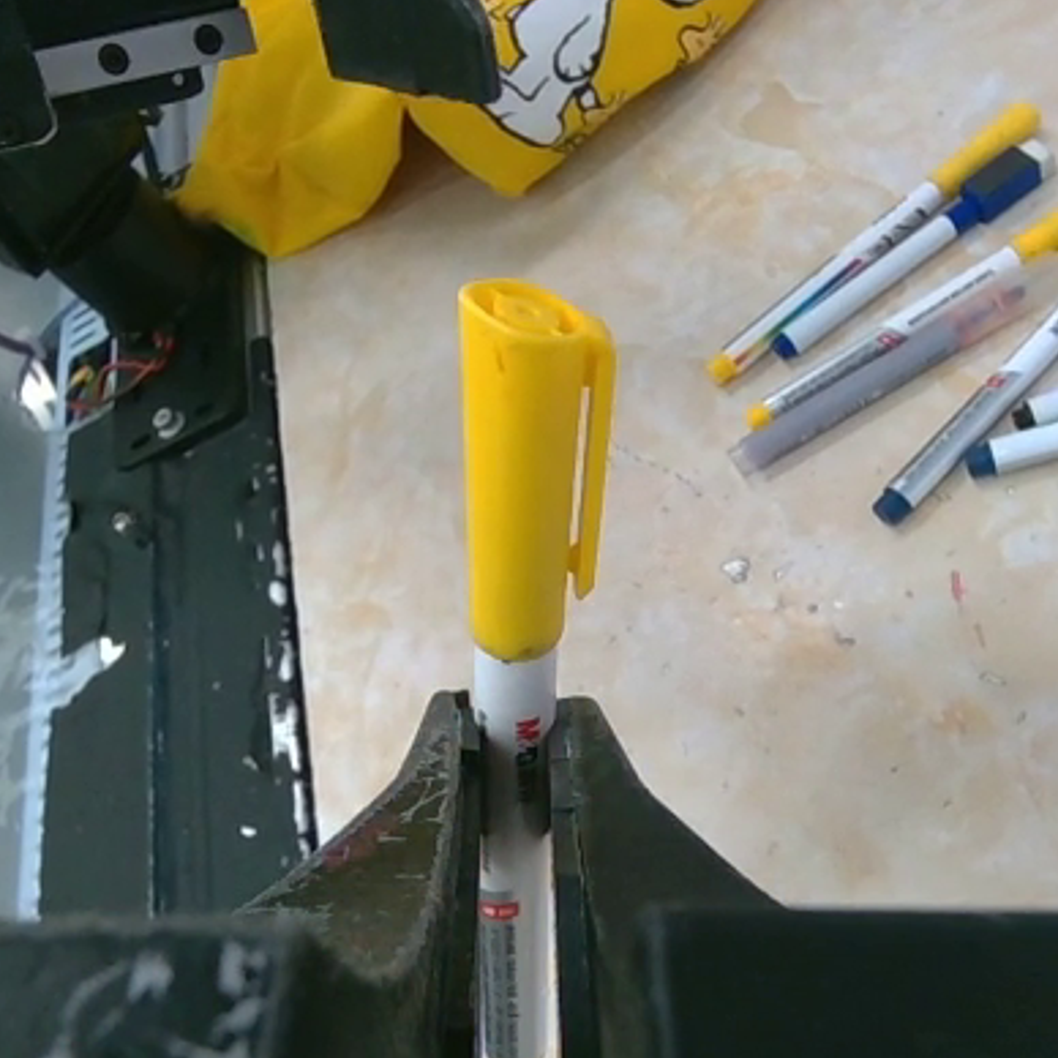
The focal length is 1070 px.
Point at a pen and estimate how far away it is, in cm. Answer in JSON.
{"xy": [1018, 118], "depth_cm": 36.4}
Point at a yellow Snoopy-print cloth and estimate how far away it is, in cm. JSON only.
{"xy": [606, 1], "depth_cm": 42.2}
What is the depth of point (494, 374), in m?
0.101
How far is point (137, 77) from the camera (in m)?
0.221
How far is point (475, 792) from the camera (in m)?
0.105
